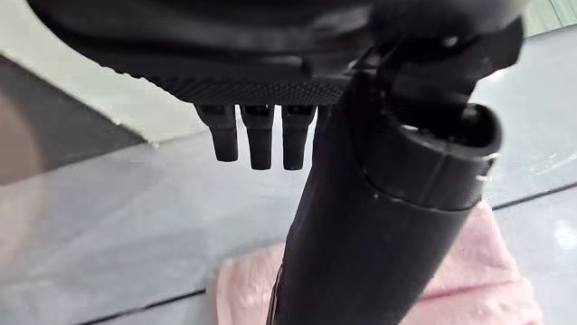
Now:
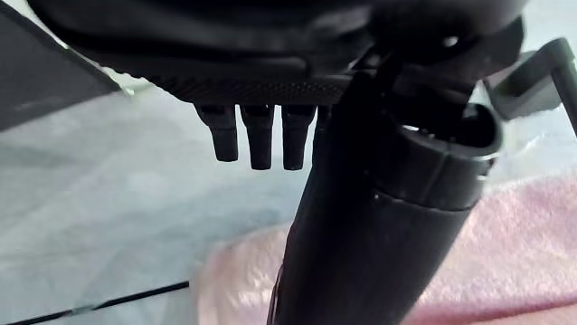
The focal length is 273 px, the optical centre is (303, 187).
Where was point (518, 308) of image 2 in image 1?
hidden
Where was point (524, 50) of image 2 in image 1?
hidden
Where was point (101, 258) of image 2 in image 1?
[134, 273]
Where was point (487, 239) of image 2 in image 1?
hidden
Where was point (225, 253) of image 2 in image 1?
[235, 267]
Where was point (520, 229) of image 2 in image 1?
hidden
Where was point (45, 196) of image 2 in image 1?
[84, 226]
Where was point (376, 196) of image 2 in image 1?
on the gripper
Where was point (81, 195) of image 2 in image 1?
[115, 224]
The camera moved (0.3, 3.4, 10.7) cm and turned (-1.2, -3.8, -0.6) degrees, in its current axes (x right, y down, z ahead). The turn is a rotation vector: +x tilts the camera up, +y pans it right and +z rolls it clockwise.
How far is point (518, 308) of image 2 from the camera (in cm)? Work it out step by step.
Match in image 1: hidden, so can't triangulate
Depth by eye: about 16.4 cm
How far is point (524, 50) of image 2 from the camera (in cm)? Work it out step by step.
Match in image 1: hidden, so can't triangulate
Depth by eye: about 27.6 cm
